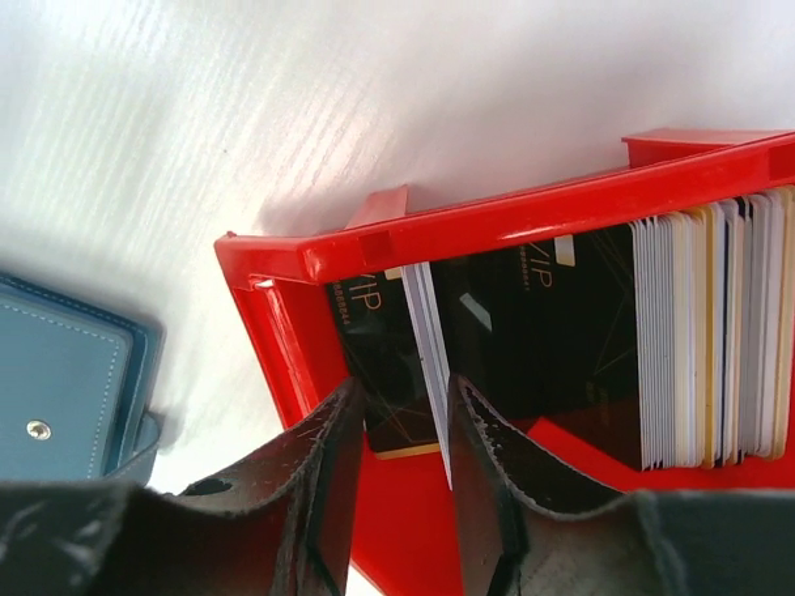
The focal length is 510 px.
Question: How far is the red tray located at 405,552 from where the picture was taken?
Answer: About 17.3 centimetres

Question: How far is the card holder located at 76,362 from where the picture was taken?
Answer: About 18.8 centimetres

Question: What side-to-side motion aligns the claw with the card holder located at 76,362?
Answer: Left: 12.3 centimetres

